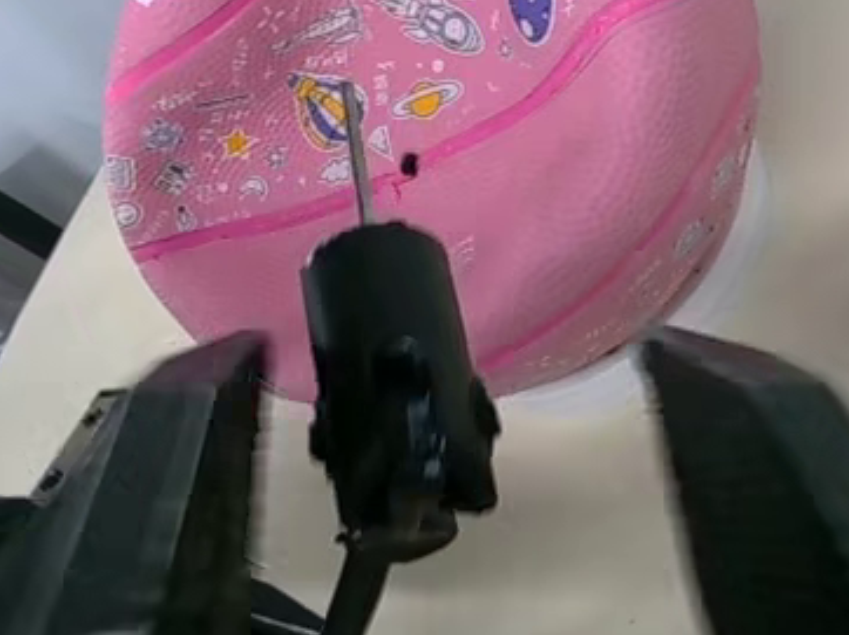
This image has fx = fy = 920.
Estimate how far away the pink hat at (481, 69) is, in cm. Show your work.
Real span ≈ 15.5 cm
Endpoints: (113, 78), (758, 63)
Span in the image = sqrt((758 - 113)^2 + (78 - 63)^2) = 645 px
Distance from the camera = focal length * real span / span in the image = 920 * 15.5 / 645 = 22.1 cm
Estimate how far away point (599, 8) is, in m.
0.178
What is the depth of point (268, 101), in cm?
24.2
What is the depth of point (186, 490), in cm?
6.7
